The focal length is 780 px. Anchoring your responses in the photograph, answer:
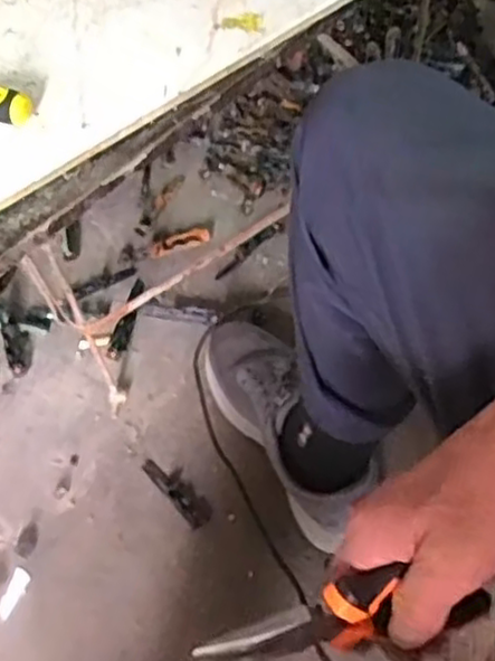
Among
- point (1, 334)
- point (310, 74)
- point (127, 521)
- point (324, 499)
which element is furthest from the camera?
point (310, 74)

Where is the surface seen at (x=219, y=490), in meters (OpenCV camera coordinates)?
(-0.030, 0.165, 0.826)

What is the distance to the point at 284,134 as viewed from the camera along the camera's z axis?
3.283ft

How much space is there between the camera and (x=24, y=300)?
0.931 meters

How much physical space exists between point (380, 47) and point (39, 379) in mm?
601

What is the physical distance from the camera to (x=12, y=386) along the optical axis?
889 mm

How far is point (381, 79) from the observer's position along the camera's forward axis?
0.470 m

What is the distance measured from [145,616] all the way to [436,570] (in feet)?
1.543

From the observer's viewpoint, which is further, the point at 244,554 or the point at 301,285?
the point at 244,554

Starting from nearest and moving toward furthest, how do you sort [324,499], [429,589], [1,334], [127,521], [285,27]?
[429,589] < [285,27] < [324,499] < [127,521] < [1,334]

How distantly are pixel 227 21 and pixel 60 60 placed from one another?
11.9 centimetres

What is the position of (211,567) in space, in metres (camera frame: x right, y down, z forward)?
(-0.036, 0.231, 0.783)

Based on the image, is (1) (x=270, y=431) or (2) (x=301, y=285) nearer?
(2) (x=301, y=285)

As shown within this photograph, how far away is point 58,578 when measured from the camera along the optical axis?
2.581 ft

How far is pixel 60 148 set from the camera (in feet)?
1.611

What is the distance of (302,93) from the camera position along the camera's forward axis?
1017 mm

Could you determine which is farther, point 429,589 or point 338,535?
point 338,535

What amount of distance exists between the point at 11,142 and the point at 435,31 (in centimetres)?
70.9

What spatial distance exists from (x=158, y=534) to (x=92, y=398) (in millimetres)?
171

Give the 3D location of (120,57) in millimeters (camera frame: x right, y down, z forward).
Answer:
(-88, -189, 522)

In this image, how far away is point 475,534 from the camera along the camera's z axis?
1.183 ft

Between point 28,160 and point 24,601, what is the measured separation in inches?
19.12

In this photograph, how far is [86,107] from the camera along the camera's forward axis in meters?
0.501
